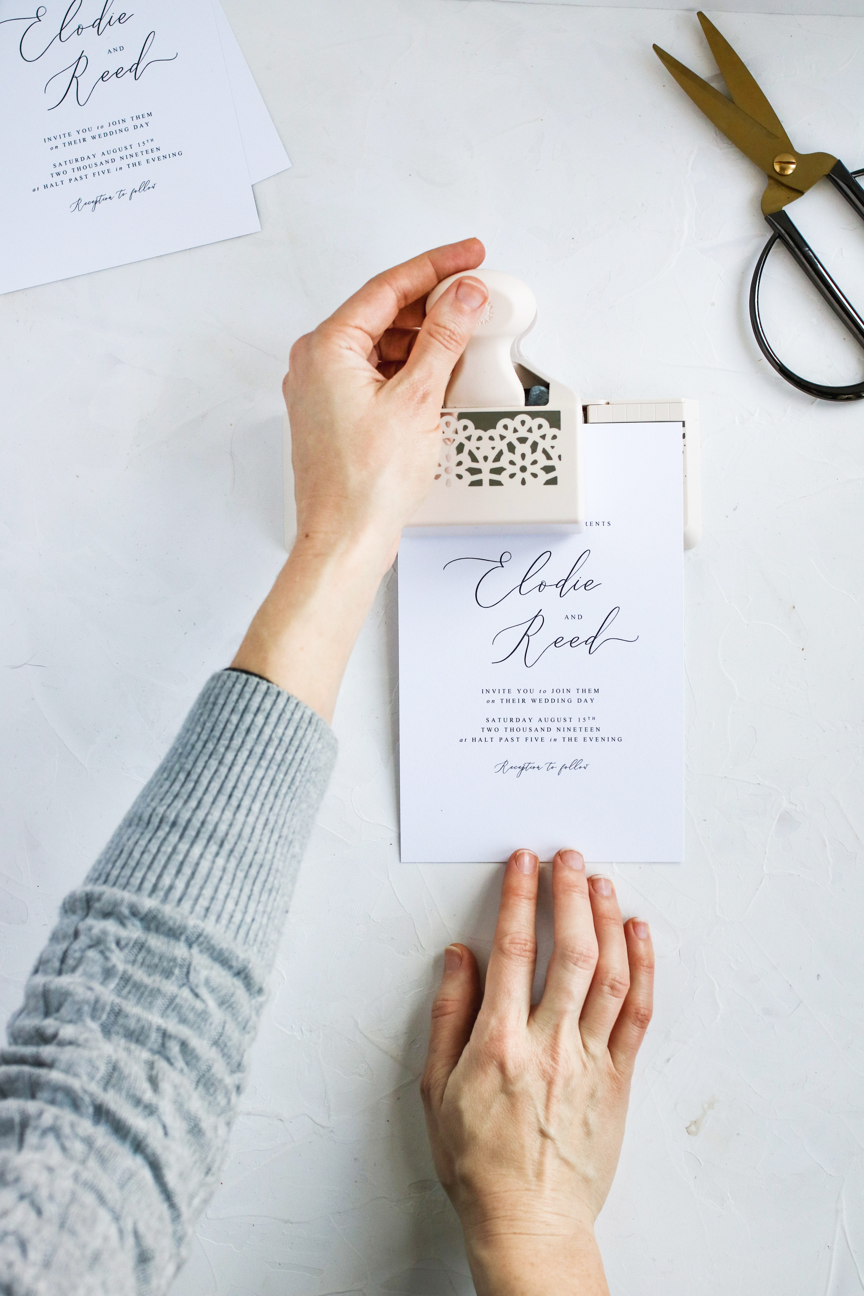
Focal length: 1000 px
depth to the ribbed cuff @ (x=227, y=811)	35.4 centimeters
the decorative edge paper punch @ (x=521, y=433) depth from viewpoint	44.9 centimeters
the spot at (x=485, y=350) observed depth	44.5 centimeters
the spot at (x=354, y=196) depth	50.8 centimeters
